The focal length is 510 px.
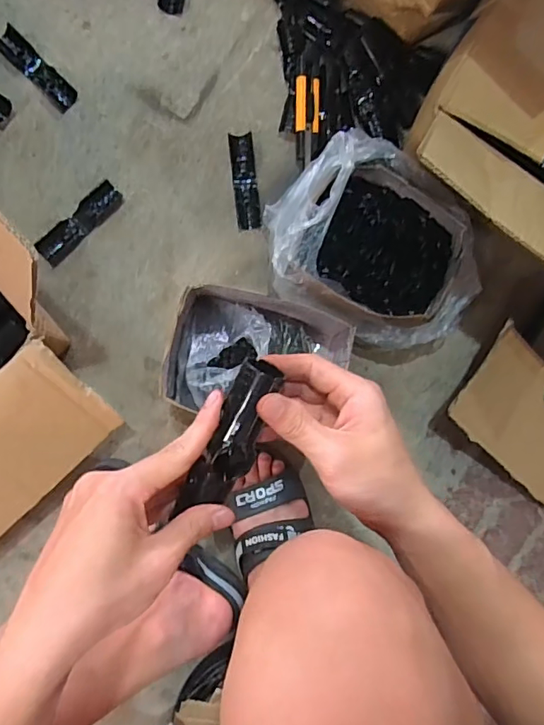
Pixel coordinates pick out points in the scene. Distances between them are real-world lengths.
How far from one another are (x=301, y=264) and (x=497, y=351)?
26.3 centimetres

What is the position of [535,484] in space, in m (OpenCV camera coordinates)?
(0.348, 0.161, 0.679)

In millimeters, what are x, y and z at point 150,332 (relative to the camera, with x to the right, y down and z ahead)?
(-159, -39, 675)

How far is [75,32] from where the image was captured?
0.692 meters

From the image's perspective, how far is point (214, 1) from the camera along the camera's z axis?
28.01 inches

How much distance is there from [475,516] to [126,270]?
0.573 metres

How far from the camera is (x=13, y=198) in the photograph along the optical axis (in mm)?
675

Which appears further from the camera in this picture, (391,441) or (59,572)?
(391,441)

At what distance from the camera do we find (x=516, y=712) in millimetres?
335

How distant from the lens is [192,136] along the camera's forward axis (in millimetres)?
696

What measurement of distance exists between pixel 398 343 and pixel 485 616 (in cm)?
35.1

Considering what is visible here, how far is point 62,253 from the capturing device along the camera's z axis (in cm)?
66.6

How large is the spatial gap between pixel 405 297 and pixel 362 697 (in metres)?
0.518

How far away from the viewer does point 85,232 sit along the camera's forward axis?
0.674 m

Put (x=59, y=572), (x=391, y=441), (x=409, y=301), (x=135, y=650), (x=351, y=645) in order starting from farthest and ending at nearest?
(x=409, y=301), (x=135, y=650), (x=391, y=441), (x=59, y=572), (x=351, y=645)

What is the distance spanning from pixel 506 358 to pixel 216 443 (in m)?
0.436

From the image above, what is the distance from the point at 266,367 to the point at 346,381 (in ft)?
0.177

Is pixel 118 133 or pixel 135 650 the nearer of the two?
pixel 135 650

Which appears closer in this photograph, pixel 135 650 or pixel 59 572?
pixel 59 572

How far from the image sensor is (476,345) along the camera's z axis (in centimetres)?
70.9

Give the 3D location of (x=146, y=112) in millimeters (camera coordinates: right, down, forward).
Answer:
(-170, -339, 696)

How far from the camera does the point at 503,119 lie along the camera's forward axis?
0.582 meters

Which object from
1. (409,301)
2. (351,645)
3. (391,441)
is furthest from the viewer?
(409,301)
